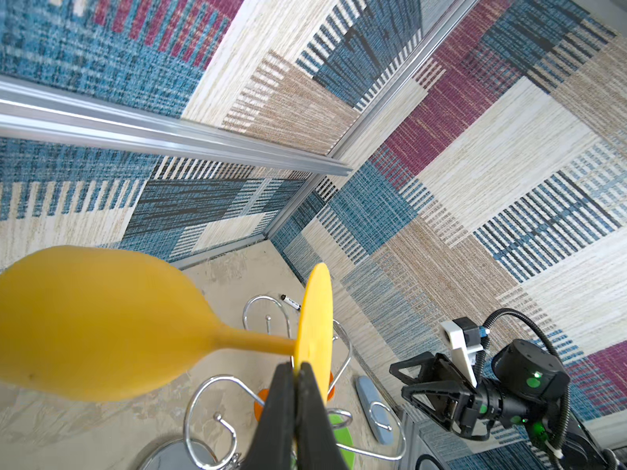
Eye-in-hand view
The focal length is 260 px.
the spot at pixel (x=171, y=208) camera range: 50.0 centimeters
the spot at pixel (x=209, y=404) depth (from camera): 50.5 centimeters
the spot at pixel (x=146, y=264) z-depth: 14.1 centimeters
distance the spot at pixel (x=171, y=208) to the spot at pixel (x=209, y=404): 36.4 centimeters
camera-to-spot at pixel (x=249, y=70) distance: 36.5 centimeters
